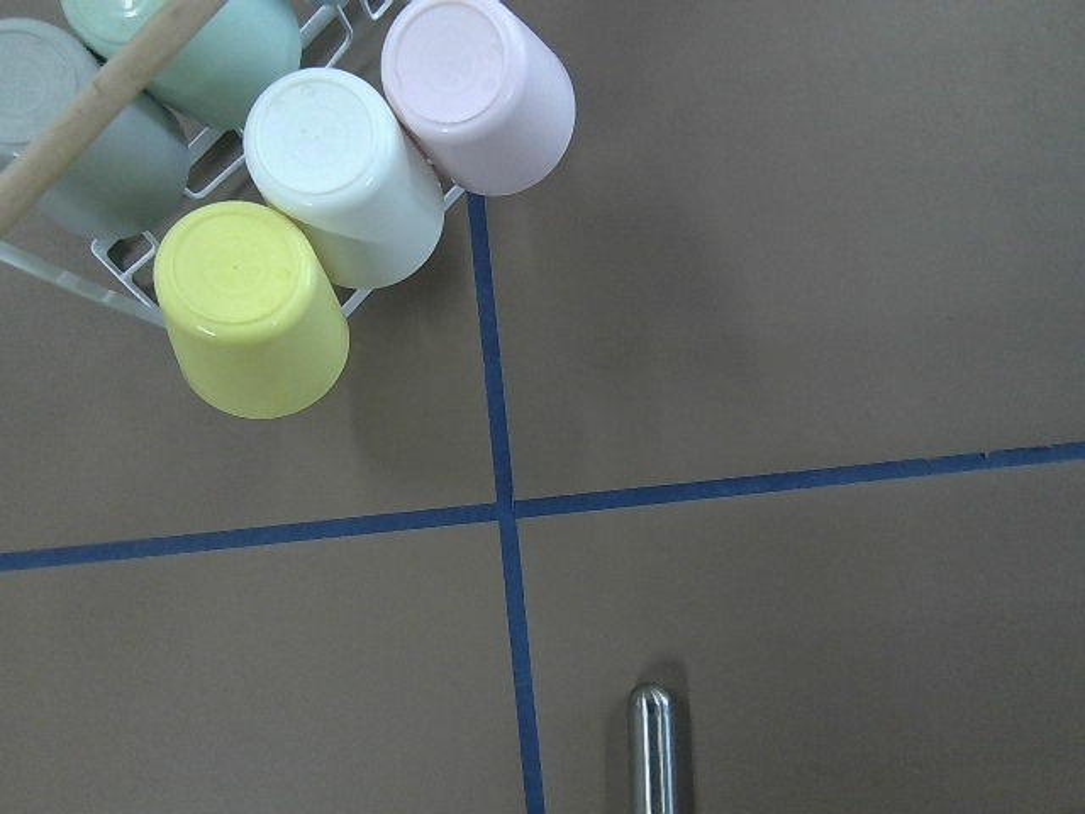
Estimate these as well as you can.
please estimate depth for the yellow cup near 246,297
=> Maybe 28.8 centimetres.
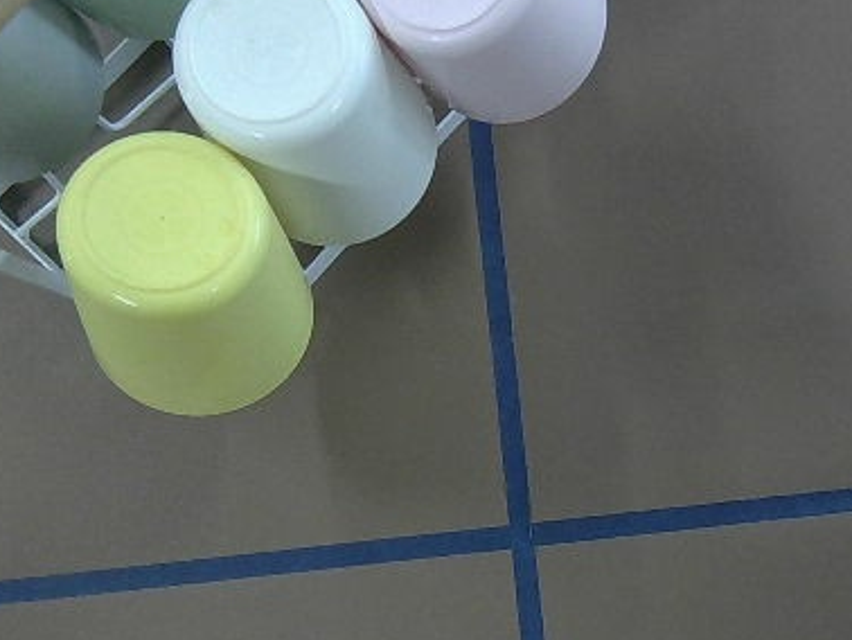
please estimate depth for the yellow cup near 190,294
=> Maybe 29.5 centimetres.
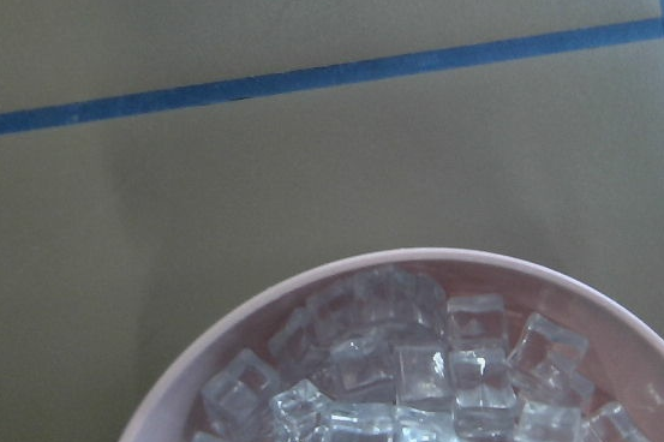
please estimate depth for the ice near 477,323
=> Maybe 21.2 centimetres.
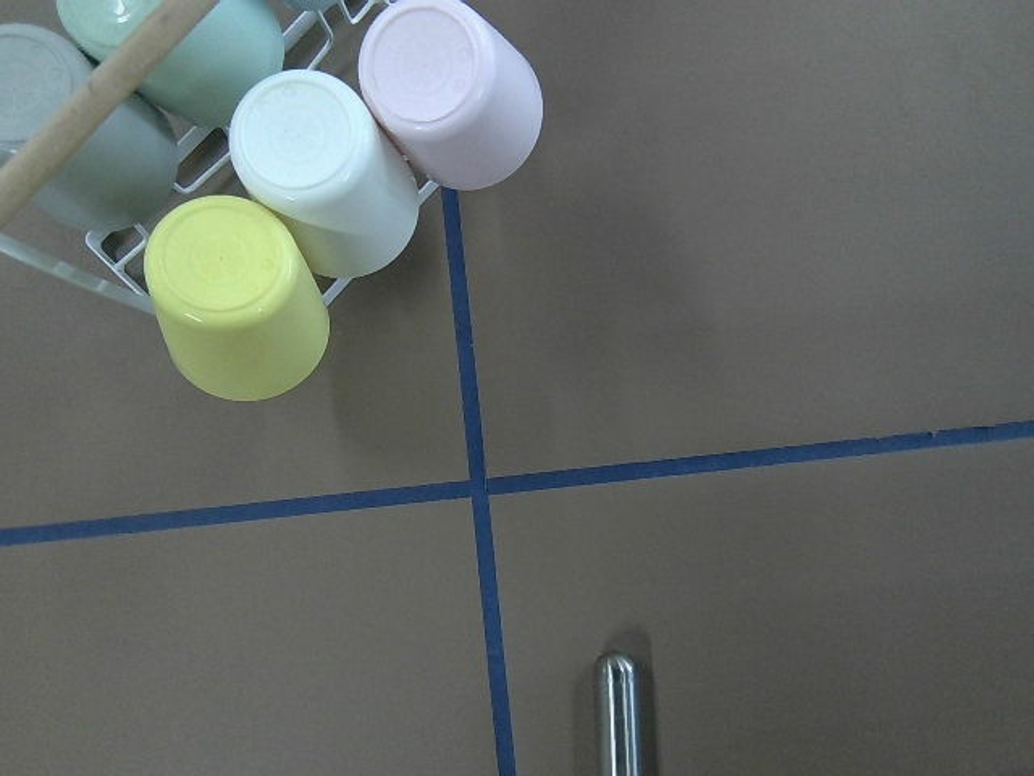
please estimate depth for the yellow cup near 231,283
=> Maybe 29.1 centimetres.
